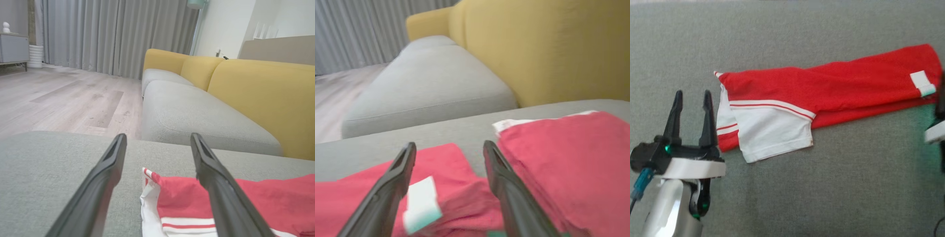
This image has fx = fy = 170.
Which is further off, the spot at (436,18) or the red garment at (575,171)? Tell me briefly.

The spot at (436,18) is the farther one.

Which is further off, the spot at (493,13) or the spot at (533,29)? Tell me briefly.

The spot at (493,13) is the farther one.

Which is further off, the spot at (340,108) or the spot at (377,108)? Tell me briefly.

The spot at (340,108) is the farther one.

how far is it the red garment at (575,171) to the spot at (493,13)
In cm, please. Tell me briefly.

Around 74.6 cm.

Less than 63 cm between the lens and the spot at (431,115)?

yes

